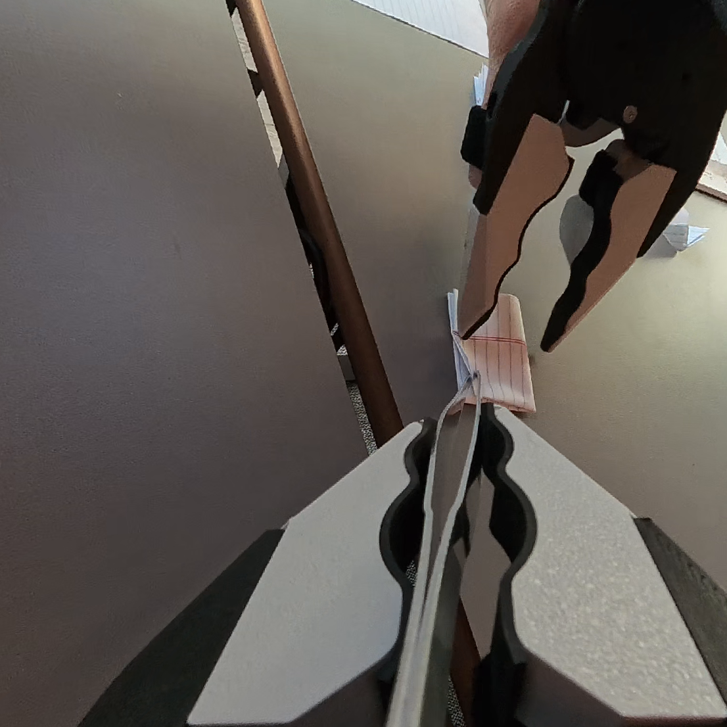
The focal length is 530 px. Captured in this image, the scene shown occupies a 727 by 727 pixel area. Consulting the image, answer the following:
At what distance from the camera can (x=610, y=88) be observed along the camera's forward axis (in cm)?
20.6

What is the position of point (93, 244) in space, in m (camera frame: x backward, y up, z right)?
(-0.237, 0.039, -0.097)

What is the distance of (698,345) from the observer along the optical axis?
0.355 m

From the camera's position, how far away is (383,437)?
0.238m

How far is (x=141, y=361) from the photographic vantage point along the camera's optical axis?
0.716ft

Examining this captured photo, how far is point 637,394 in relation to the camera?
0.307 metres

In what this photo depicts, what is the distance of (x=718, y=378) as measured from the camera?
34.5cm

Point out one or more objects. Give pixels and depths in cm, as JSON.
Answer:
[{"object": "desk", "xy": [685, 430], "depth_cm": 30.8}]

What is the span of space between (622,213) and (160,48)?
227 mm

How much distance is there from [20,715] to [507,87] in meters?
0.253

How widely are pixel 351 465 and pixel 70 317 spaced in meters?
0.112

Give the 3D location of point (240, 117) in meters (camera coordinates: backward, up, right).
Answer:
(-0.299, 0.111, -0.053)

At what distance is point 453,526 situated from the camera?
10.8 cm

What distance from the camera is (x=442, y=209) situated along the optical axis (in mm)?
323

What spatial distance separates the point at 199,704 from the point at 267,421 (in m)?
0.159
